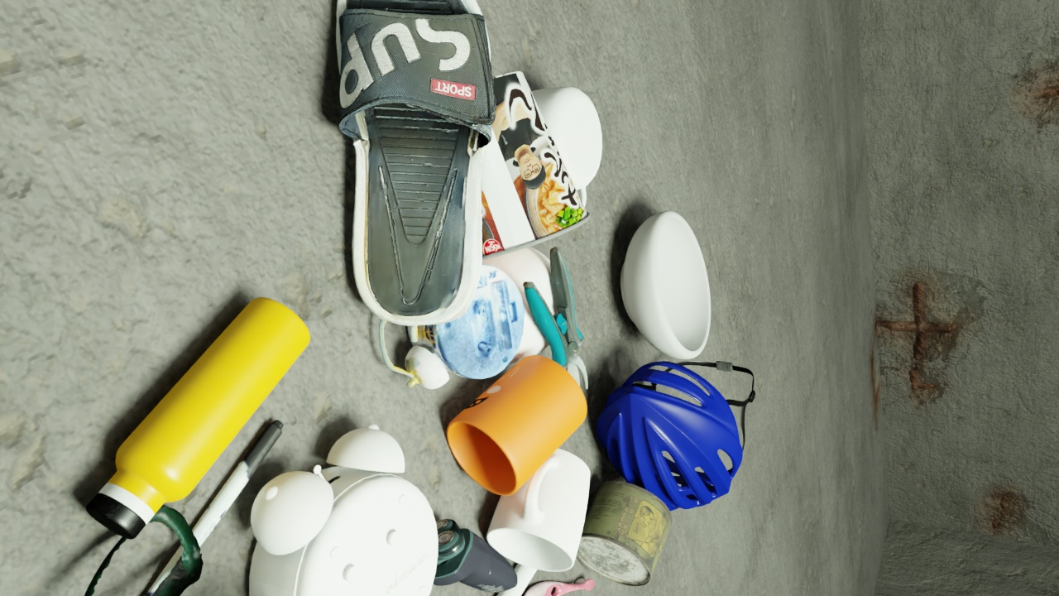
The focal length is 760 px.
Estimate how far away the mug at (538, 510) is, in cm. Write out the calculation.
Opposite edges: (563, 449), (525, 565)
Physical size parallel to the image plane ≈ 11.0 cm
Apparent size = √((563 - 525)² + (565 - 449)²) = 122 px
Distance = focal length × physical size / apparent size = 760 × 11.0 / 122 = 68.5 cm
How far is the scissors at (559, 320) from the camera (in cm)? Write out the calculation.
Opposite edges: (553, 248), (585, 393)
Physical size parallel to the image plane ≈ 13.1 cm
Apparent size = √((585 - 553)² + (393 - 248)²) = 148 px
Distance = focal length × physical size / apparent size = 760 × 13.1 / 148 = 67.3 cm
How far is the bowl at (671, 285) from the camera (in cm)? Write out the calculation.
Opposite edges: (656, 213), (685, 360)
Physical size parallel to the image plane ≈ 17.9 cm
Apparent size = √((685 - 656)² + (360 - 213)²) = 150 px
Distance = focal length × physical size / apparent size = 760 × 17.9 / 150 = 90.7 cm
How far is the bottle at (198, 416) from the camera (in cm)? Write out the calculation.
Opposite edges: (291, 310), (106, 527)
Physical size parallel to the image plane ≈ 15.9 cm
Apparent size = √((291 - 106)² + (527 - 310)²) = 285 px
Distance = focal length × physical size / apparent size = 760 × 15.9 / 285 = 42.4 cm
